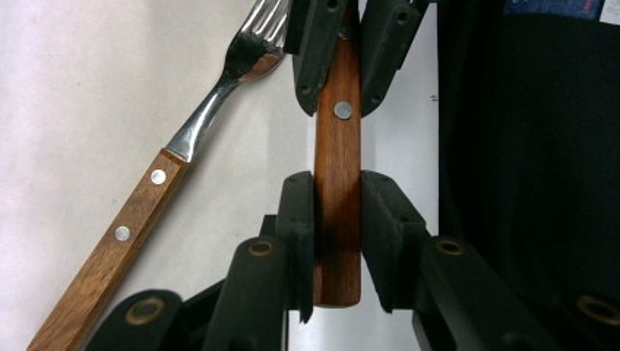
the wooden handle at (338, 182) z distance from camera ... 88 millimeters
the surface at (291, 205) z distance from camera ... 78 millimeters
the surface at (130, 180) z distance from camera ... 138 millimeters
